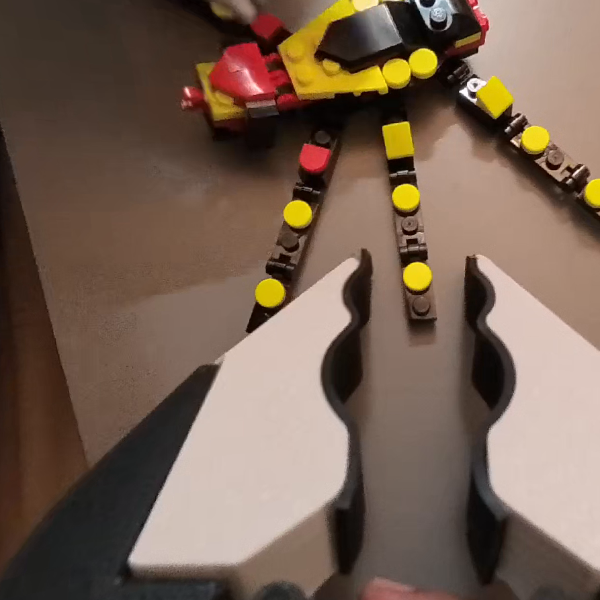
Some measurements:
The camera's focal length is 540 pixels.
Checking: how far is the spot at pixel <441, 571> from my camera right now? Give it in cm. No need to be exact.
14 centimetres.

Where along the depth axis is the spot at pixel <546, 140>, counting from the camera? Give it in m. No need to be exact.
0.15 metres.

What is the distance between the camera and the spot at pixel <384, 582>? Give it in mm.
140 millimetres.

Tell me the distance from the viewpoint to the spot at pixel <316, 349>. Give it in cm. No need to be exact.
10 centimetres.

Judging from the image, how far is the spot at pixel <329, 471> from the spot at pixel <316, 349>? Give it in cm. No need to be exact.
3 centimetres.

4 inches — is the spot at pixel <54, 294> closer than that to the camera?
No.

